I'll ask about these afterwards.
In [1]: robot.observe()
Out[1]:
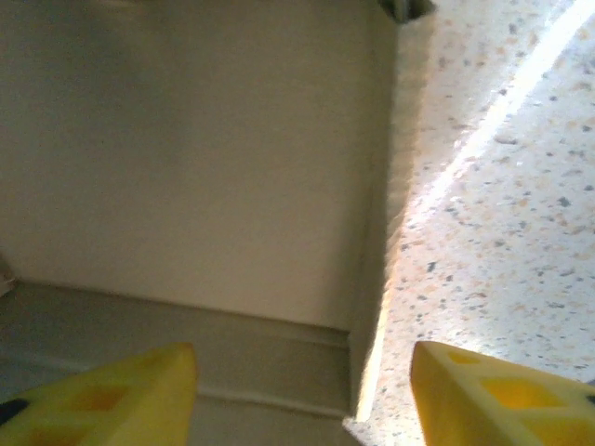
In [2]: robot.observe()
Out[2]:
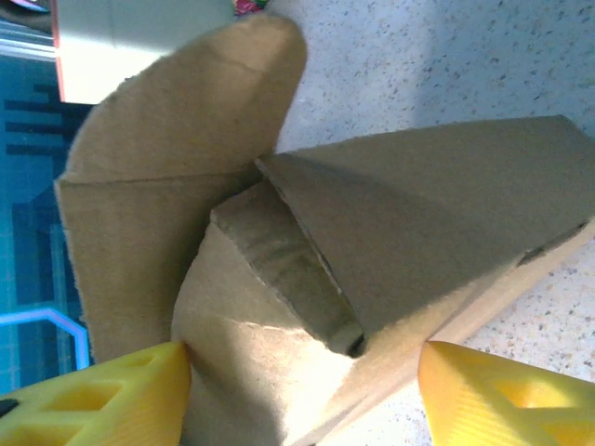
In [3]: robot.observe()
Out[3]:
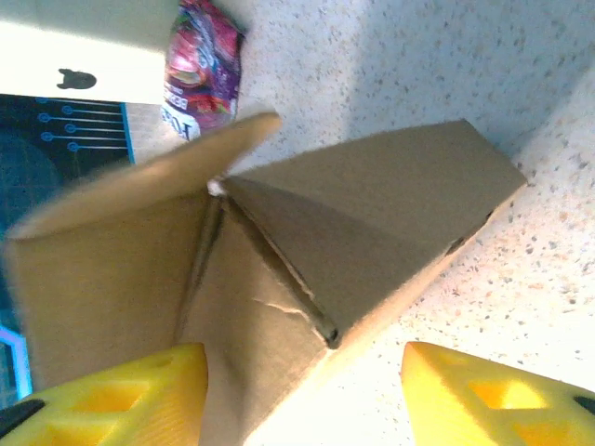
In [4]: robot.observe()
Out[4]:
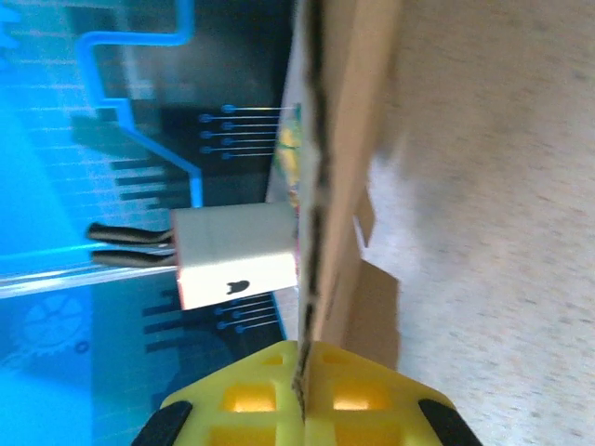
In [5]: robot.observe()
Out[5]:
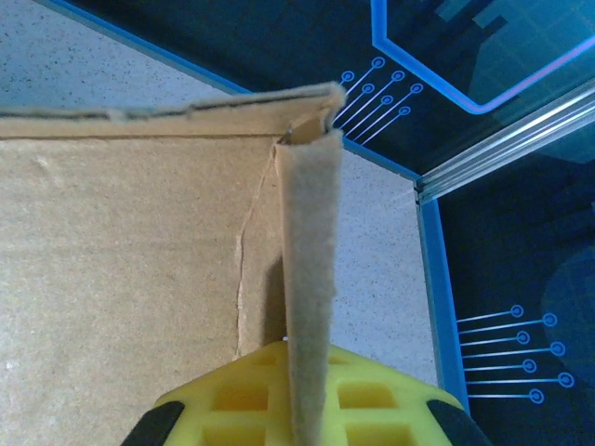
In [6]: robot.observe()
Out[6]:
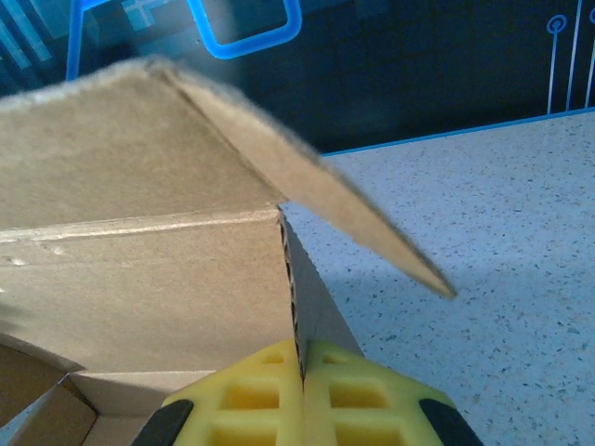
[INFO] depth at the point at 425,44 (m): 0.41
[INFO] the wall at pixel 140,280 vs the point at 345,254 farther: point at 345,254
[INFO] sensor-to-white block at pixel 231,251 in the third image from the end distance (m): 0.53
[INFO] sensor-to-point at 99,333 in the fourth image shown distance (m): 0.79
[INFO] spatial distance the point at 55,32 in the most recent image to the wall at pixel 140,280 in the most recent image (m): 0.55
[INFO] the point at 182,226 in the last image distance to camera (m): 0.09
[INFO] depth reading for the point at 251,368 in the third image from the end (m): 0.08
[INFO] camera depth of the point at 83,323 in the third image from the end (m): 0.80
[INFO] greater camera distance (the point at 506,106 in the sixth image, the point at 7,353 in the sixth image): point at 506,106 in the sixth image
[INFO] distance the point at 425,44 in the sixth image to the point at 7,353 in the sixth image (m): 0.46
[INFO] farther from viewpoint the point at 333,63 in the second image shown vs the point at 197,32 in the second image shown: point at 197,32 in the second image shown
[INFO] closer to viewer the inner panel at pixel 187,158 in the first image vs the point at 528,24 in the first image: point at 528,24 in the first image
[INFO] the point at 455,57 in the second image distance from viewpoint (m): 0.21
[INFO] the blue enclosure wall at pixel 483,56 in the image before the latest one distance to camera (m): 0.46
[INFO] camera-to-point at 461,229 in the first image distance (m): 0.13
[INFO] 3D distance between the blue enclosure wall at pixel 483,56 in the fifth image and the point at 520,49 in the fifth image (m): 0.04
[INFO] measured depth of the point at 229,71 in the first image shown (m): 0.11
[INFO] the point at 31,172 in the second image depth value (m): 0.64
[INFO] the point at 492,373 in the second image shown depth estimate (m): 0.07
